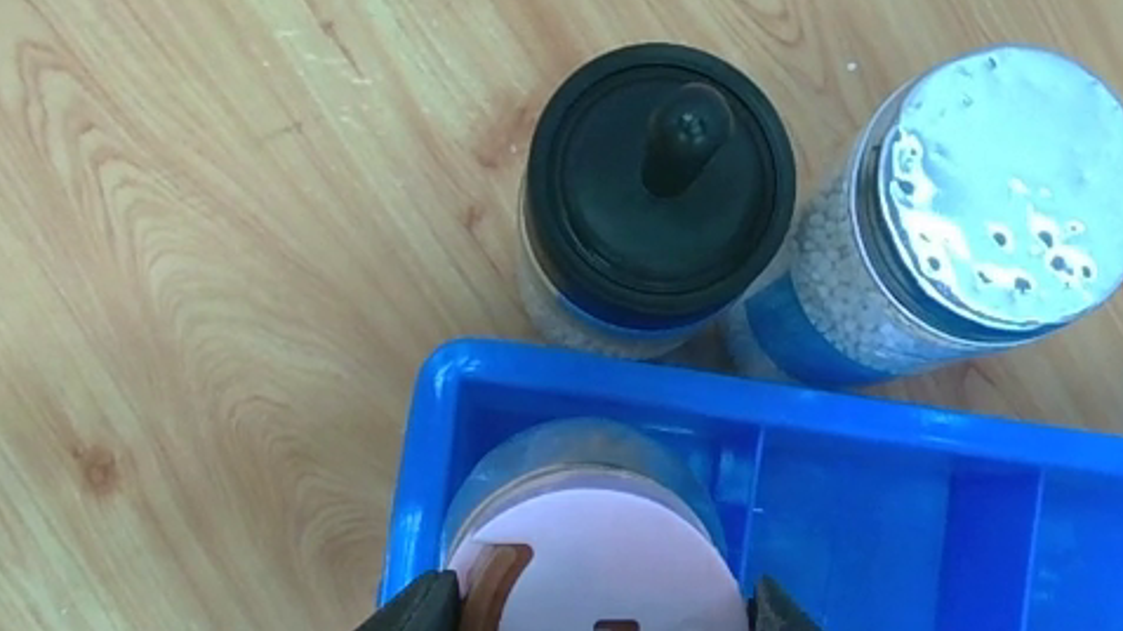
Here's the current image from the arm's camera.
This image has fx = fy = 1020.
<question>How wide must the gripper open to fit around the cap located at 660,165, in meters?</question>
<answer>It measures about 0.061 meters.</answer>
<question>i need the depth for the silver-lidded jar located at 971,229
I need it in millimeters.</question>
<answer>Its depth is about 193 millimeters.</answer>
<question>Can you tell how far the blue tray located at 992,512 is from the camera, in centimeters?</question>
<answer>31.7 centimeters from the camera.</answer>
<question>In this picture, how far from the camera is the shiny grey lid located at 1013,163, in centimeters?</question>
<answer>Around 19.4 centimeters.</answer>
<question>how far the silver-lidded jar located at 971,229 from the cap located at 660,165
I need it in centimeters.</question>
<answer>My estimate is 6.2 centimeters.</answer>
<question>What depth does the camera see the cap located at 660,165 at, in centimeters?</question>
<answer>20.5 centimeters.</answer>
